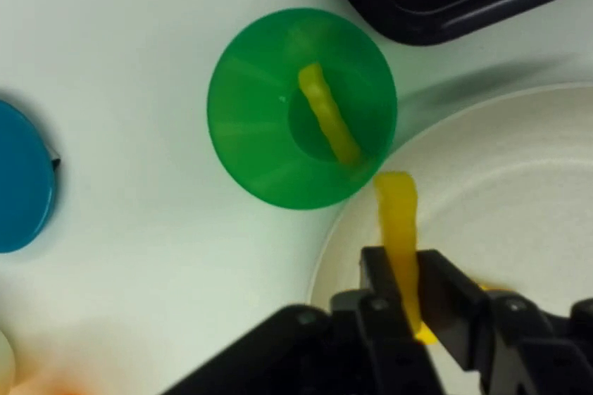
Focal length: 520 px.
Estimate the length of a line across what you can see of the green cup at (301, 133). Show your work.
Real size ≈ 7.8 cm
Edges: (301, 8), (301, 209)
Size in the image = 209 - 8 = 201 px
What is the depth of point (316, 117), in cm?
27.9
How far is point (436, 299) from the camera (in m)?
0.149
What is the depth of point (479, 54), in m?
0.258
